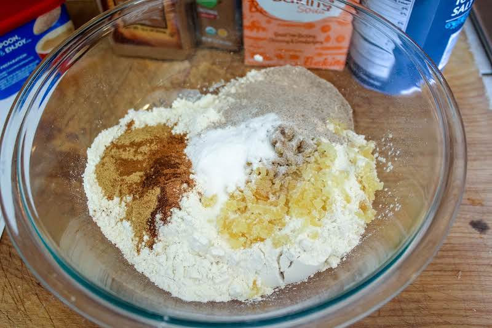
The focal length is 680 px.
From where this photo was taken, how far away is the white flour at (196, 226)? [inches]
Around 18 inches
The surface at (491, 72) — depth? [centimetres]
Around 59 centimetres
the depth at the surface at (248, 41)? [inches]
Around 23 inches
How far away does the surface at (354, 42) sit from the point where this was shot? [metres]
Around 0.55 metres
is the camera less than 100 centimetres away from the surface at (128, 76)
Yes
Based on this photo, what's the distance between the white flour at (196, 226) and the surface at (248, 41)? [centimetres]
Around 19 centimetres
